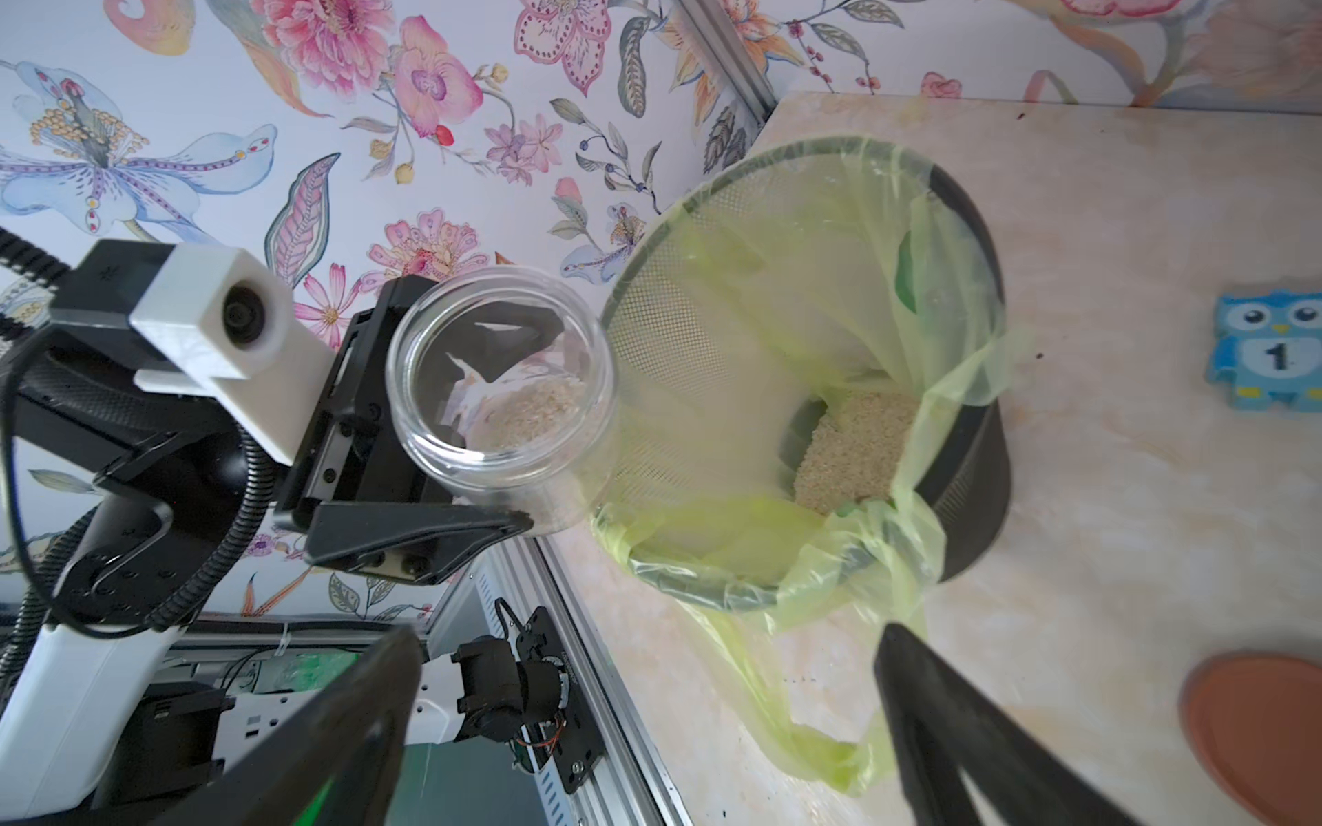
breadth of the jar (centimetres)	9.3
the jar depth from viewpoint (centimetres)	18.7
